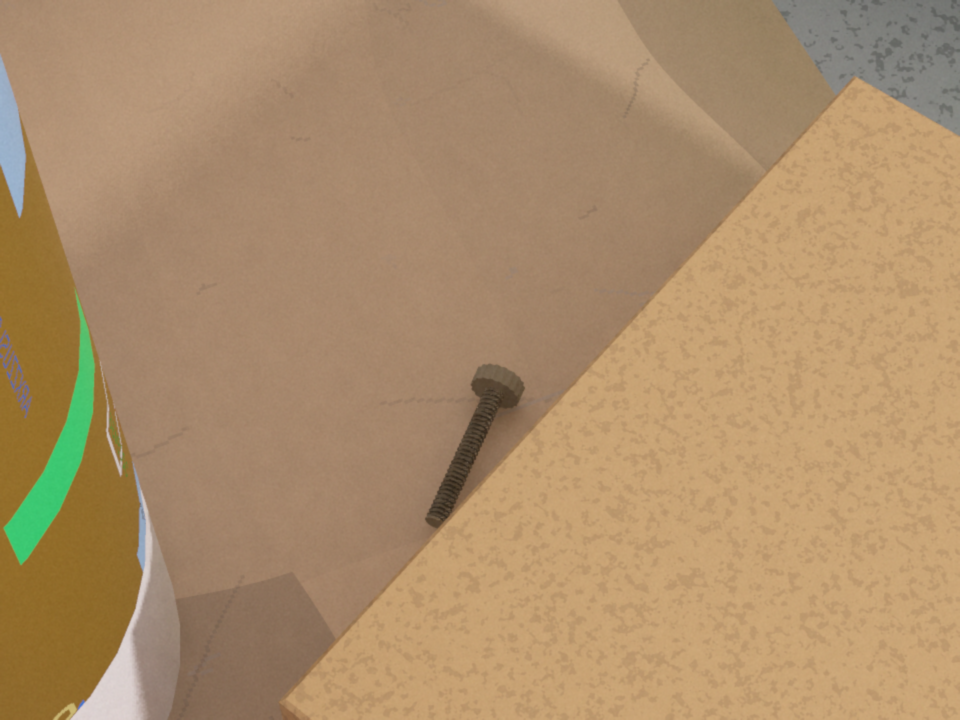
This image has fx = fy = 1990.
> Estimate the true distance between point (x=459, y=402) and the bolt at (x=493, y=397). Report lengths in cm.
The distance of point (x=459, y=402) from the bolt at (x=493, y=397) is about 0.9 cm.
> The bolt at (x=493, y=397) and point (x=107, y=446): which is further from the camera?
Of the bolt at (x=493, y=397) and point (x=107, y=446), the camera is farther from the bolt at (x=493, y=397).
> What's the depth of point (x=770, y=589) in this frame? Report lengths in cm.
Along the camera's viewing axis, point (x=770, y=589) is 29.4 cm out.
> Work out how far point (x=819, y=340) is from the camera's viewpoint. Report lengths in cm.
Along the camera's viewing axis, point (x=819, y=340) is 31.7 cm out.
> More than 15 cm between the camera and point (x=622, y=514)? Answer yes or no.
yes
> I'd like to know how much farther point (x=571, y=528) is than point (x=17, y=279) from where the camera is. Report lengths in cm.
Depth-wise, point (x=571, y=528) exceeds point (x=17, y=279) by 6.9 cm.
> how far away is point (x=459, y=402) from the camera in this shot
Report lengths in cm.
The distance from the camera to point (x=459, y=402) comes out to 37.2 cm.
